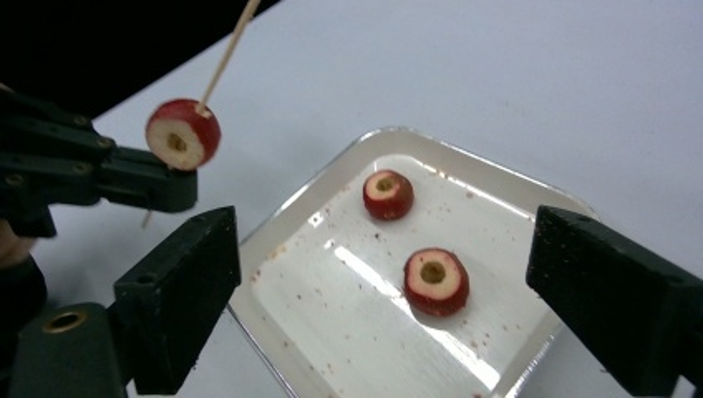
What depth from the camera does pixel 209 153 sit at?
157 millimetres

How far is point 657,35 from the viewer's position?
24.5cm

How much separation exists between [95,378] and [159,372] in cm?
1.9

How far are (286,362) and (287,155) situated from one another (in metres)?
0.156

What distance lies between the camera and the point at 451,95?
26.8 centimetres

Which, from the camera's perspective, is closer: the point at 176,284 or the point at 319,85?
the point at 176,284

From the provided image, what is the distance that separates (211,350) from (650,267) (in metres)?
0.196

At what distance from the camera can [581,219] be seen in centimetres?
8.3

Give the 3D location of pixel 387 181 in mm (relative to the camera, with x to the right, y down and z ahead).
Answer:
(21, -10, 208)

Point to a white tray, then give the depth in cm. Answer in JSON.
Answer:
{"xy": [357, 332], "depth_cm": 17.4}

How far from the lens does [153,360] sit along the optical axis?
0.064 meters

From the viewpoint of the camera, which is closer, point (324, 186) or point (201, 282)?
point (201, 282)

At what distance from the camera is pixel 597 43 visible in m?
0.257

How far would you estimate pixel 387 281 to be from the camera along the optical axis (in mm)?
186

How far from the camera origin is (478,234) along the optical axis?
7.38 inches

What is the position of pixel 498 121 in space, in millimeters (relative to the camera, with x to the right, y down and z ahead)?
(97, -51, 237)

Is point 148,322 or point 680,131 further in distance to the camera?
point 680,131

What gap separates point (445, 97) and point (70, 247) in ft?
1.039
